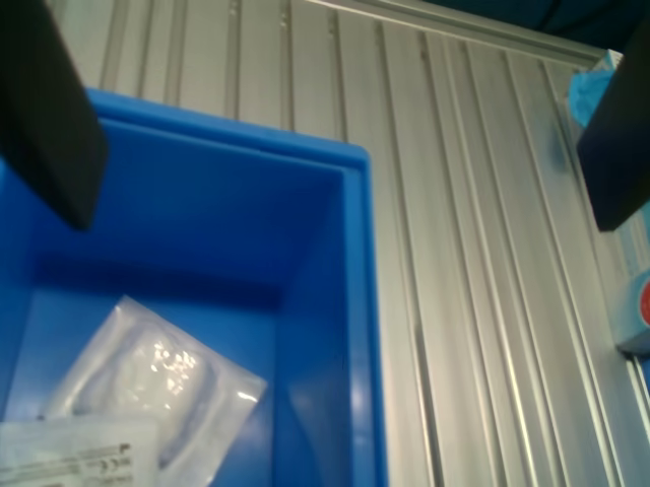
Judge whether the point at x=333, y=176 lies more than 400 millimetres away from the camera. No
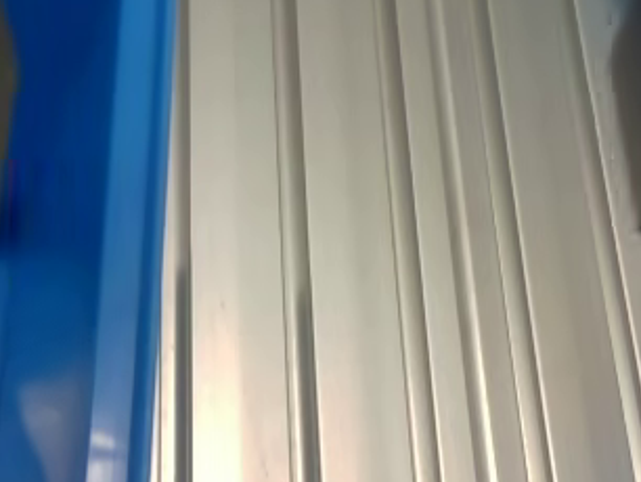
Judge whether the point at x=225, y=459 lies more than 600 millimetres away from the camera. No
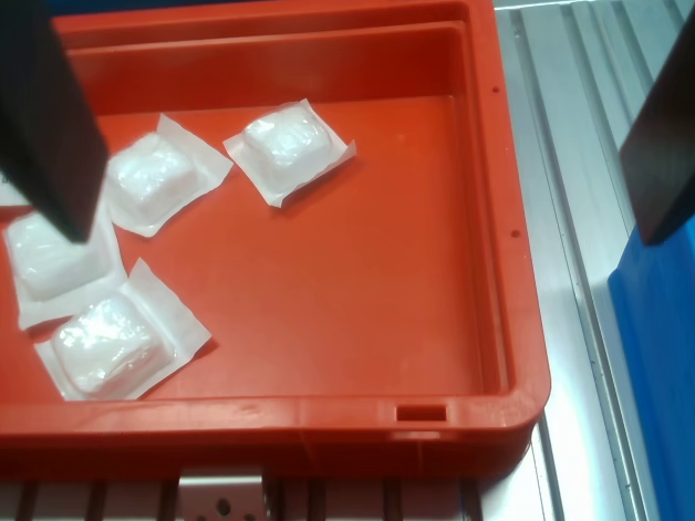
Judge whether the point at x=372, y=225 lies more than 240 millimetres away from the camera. Yes
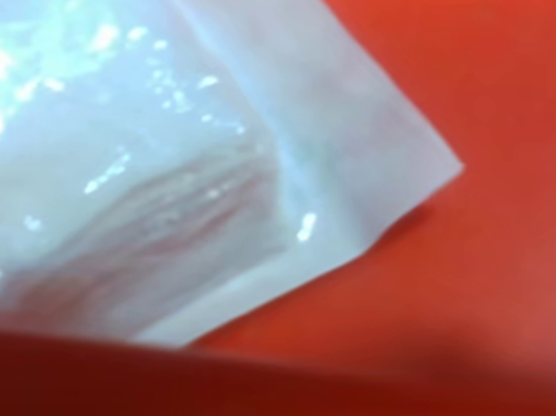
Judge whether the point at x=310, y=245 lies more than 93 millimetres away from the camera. Yes
